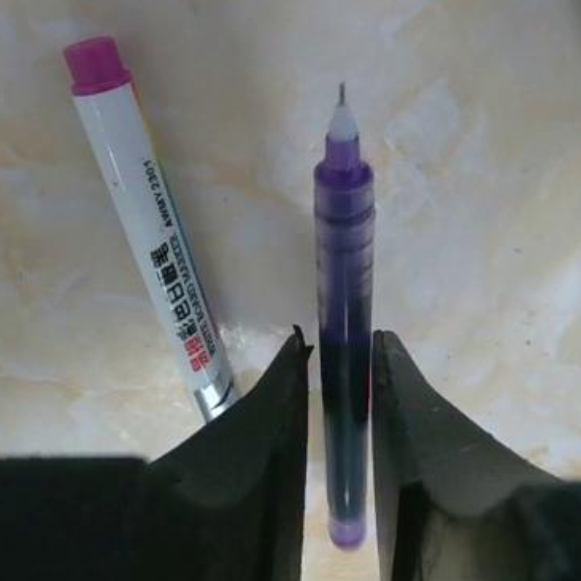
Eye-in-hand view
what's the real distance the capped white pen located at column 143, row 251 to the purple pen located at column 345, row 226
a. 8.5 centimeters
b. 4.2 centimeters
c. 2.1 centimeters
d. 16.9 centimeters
b.
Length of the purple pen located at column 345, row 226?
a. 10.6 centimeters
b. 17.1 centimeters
a.
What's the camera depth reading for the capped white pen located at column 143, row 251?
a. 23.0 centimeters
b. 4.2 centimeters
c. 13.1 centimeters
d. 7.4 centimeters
c.
